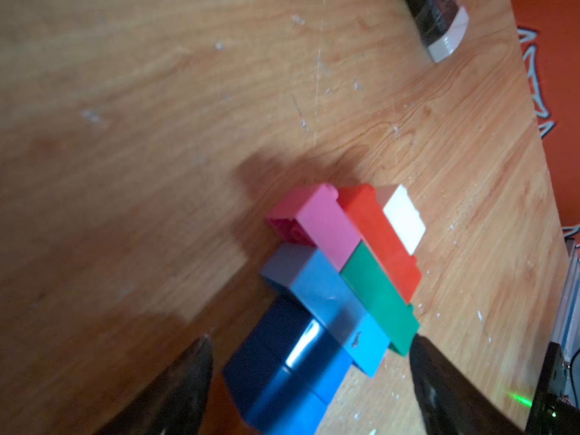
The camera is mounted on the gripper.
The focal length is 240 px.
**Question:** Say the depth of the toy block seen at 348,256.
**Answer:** Approximately 10.7 centimeters.

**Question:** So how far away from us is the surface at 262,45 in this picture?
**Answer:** Approximately 12.1 centimeters.

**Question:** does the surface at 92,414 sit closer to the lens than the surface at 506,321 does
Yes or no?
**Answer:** Yes.

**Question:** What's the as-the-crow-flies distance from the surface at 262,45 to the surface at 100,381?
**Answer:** Approximately 14.7 centimeters.

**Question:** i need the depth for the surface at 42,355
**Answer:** Approximately 8.5 centimeters.

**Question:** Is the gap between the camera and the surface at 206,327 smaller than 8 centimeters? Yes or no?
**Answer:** No.

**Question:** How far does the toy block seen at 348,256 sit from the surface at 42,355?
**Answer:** Approximately 10.9 centimeters.

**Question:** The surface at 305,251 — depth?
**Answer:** Approximately 10.4 centimeters.

